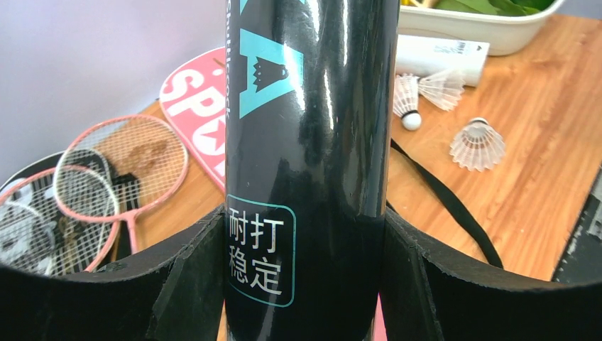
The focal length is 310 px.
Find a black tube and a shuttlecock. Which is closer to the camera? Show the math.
Black tube: pixel (310, 49), depth: about 8.5 cm
Shuttlecock: pixel (477, 145), depth: about 38.9 cm
Compare the depths: 8.5 < 38.9
Closer to the camera: black tube
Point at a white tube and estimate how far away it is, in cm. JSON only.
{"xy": [427, 55], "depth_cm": 48.1}
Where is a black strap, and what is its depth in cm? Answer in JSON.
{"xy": [458, 211], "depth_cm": 36.8}
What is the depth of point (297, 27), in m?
0.085
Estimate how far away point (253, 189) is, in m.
0.095
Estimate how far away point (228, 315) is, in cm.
11.3
